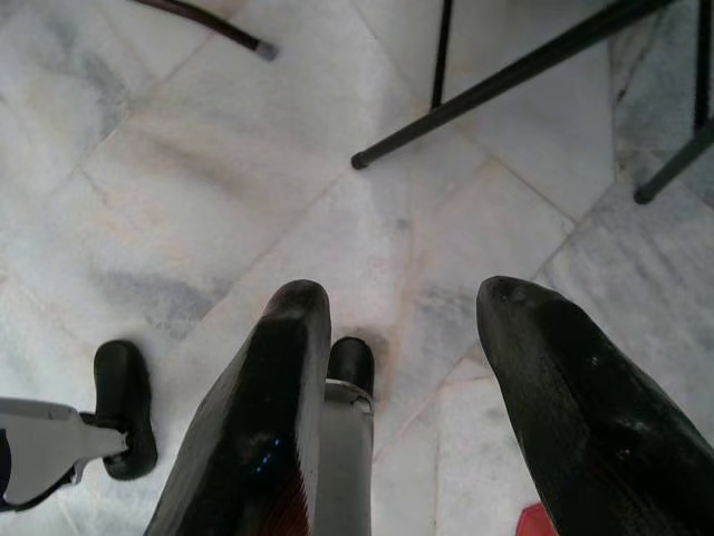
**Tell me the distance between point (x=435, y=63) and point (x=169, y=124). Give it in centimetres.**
44

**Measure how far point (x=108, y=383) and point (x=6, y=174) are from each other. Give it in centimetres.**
39

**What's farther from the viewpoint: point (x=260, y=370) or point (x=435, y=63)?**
point (x=435, y=63)

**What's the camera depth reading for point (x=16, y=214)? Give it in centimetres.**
71

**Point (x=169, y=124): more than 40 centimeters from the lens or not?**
yep

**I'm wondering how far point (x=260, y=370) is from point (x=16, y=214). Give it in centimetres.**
84

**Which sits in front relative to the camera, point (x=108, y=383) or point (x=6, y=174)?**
point (x=108, y=383)

